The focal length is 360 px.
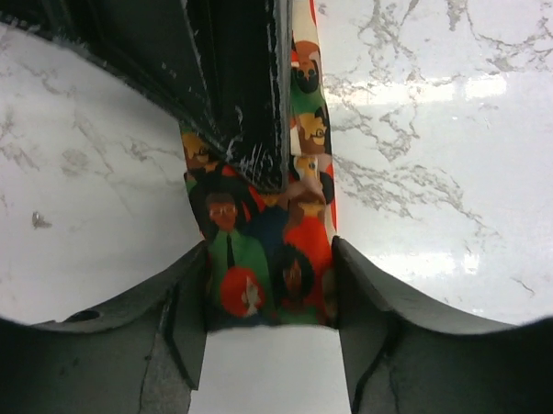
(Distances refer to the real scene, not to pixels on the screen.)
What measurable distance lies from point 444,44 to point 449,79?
0.048 ft

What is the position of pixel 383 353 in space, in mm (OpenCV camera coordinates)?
(24, 33, 81)

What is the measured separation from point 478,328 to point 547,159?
132 millimetres

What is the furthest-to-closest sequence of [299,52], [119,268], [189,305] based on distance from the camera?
[119,268] → [299,52] → [189,305]

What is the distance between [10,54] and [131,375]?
0.16 meters

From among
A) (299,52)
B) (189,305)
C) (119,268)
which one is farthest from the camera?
(119,268)

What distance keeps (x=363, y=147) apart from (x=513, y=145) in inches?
2.60

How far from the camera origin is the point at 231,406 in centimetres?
17.4

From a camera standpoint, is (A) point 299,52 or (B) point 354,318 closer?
(B) point 354,318

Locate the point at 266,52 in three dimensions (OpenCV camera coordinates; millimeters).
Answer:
(-3, -42, 98)

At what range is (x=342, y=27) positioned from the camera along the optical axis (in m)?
0.15

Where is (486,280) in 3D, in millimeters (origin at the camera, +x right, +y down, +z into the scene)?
(96, 34, 164)

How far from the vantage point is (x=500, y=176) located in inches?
6.21

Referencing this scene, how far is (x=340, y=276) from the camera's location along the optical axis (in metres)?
0.13

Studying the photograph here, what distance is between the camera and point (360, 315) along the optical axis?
0.336 feet

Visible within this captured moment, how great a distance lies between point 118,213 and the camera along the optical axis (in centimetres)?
16.4

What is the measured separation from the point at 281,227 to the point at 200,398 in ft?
0.33

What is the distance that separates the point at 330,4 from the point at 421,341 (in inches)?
5.55

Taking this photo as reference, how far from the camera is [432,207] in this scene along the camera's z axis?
160mm

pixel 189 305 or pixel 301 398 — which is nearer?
pixel 189 305

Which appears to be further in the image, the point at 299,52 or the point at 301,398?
the point at 301,398

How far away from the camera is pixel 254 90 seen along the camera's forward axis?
10.9 centimetres

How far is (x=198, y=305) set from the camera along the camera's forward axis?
11.9 cm
